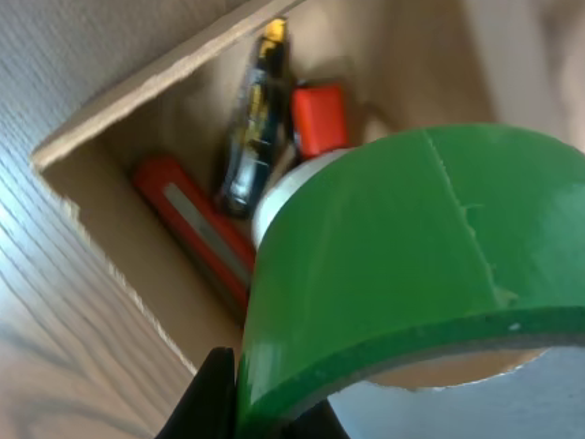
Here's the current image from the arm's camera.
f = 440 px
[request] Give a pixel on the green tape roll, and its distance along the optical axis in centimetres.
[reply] [408, 263], 6.8 cm
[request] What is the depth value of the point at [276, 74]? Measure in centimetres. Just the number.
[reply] 21.4
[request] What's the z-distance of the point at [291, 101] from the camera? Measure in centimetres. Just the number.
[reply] 22.2
